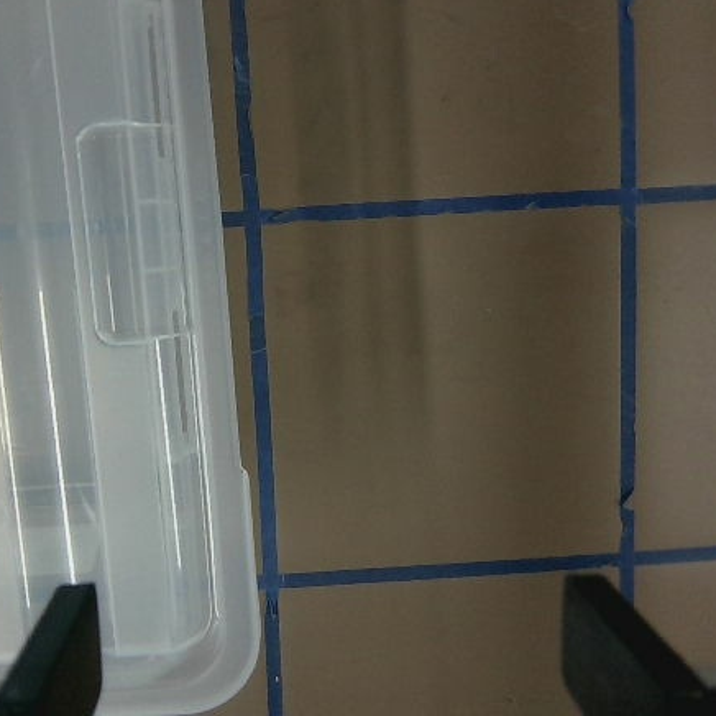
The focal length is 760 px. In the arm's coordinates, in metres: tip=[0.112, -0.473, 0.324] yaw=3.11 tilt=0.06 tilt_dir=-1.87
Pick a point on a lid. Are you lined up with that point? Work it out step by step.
Lid: at (27, 325)
Going straight down, the gripper lands at: (282, 384)
Error right in the picture ~ -0.137 m
Error up in the picture ~ 0.046 m
Picture right, in the arm's axes = (cos(yaw), sin(yaw)) = (cos(3.11), sin(3.11)) = (-1.000, 0.032)
Picture up, in the arm's axes = (-sin(yaw), cos(yaw)) = (-0.032, -1.000)
Move = error right * picture right + error up * picture up = -0.137 * (-1.000, 0.032) + 0.046 * (-0.032, -1.000) = (0.136, -0.050) m
Target = tip + move = (0.112, -0.473) + (0.136, -0.050) = (0.248, -0.523) m
Length of the move = sqrt(0.136**2 + (-0.050)**2) = 0.145 m
Lined up (within 0.02 m)? 0.145 >= 0.02, so no
